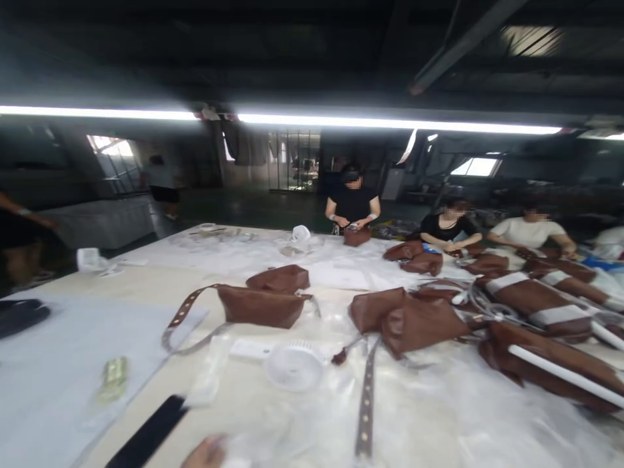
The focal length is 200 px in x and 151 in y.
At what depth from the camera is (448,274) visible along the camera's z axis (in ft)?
4.13

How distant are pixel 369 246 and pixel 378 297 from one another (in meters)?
0.82

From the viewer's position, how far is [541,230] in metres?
1.82

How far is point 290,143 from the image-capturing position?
806.1 centimetres

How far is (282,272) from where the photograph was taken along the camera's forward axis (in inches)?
42.57

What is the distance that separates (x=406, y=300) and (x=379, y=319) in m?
0.19

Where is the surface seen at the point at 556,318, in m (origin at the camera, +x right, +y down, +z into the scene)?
(0.828, 0.381, 0.652)

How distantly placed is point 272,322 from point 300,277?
296 mm

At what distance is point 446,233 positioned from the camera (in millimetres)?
1891

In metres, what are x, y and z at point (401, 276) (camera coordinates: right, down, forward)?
(0.542, 0.346, 1.209)

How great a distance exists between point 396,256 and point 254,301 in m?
1.01

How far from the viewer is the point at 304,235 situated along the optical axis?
5.174 feet

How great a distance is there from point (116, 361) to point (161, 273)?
61.5 centimetres

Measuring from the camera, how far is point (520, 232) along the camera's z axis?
1.91 m

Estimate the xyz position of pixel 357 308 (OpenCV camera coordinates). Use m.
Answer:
(0.191, 0.416, 0.843)

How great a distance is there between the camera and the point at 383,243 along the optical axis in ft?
5.96

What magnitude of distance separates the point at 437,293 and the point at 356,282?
0.40 metres

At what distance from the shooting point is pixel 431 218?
207.8 cm
